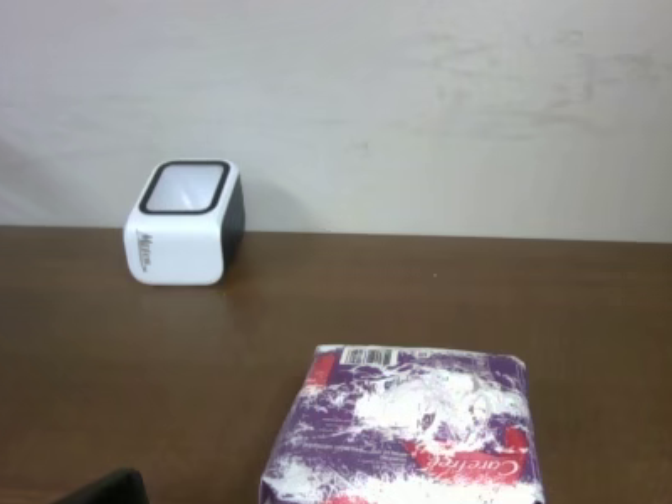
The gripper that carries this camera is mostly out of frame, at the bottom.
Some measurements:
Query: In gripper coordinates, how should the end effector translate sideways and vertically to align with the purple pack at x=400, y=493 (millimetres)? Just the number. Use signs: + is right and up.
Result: [-8, -106]
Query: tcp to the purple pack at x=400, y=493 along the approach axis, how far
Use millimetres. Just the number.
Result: 111
